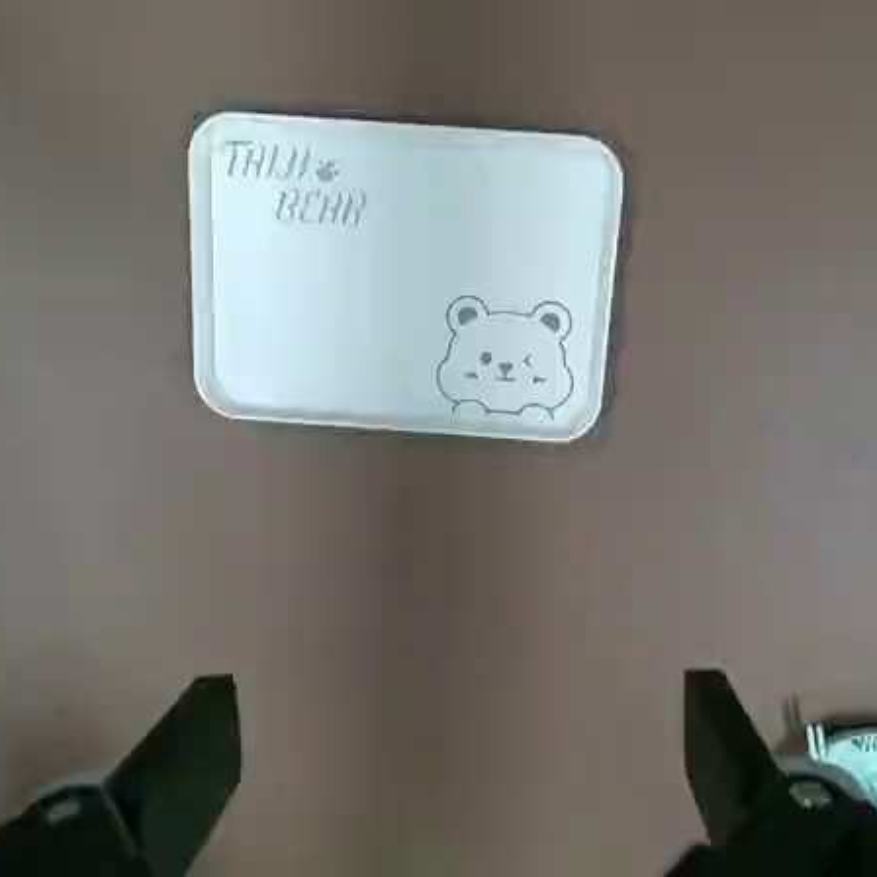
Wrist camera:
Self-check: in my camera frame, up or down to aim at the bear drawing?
In image space, the end effector points at the bear drawing after moving up.
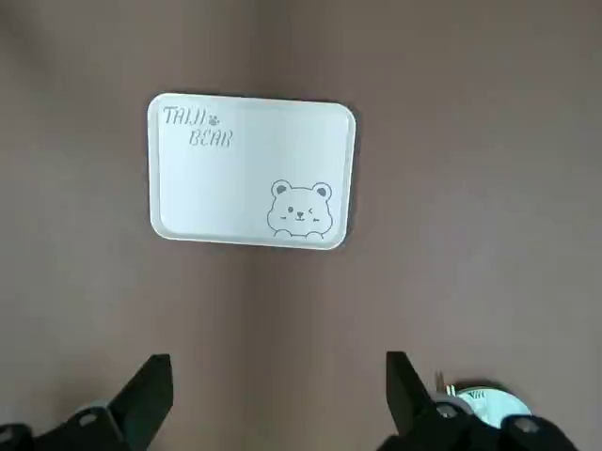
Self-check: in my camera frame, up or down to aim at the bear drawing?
In image space, the end effector points at the bear drawing after moving up.
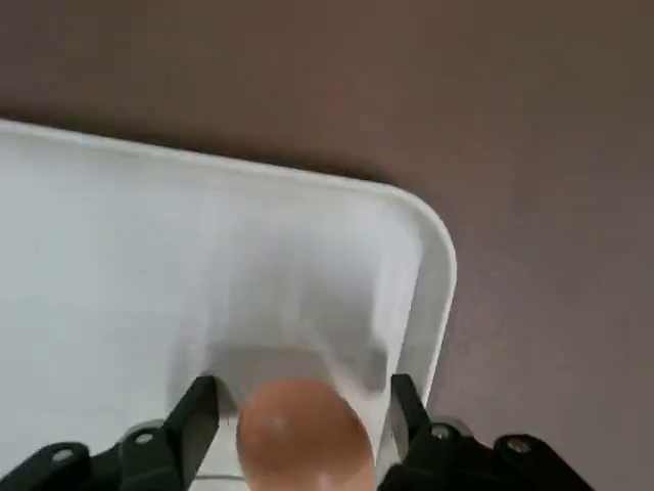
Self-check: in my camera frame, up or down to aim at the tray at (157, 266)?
In image space, the end effector points at the tray after moving up.
